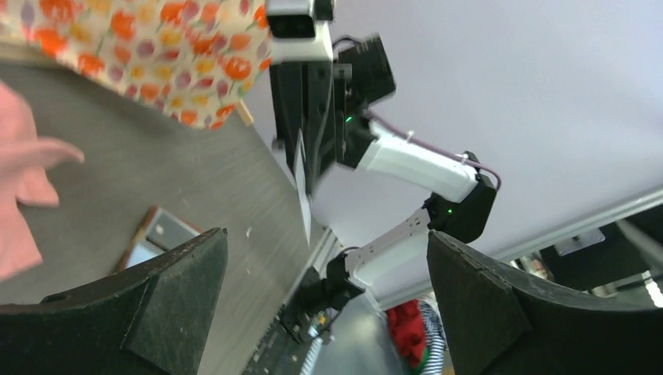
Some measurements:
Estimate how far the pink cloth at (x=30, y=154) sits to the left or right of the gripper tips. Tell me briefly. Roughly 11.2 inches to the left for the pink cloth.
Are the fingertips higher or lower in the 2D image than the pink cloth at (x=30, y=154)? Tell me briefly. The fingertips are lower in the 2D image.
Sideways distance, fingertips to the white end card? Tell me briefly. My estimate is 0.9 inches to the left.
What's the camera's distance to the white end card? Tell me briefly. Looks like 11.5 inches.
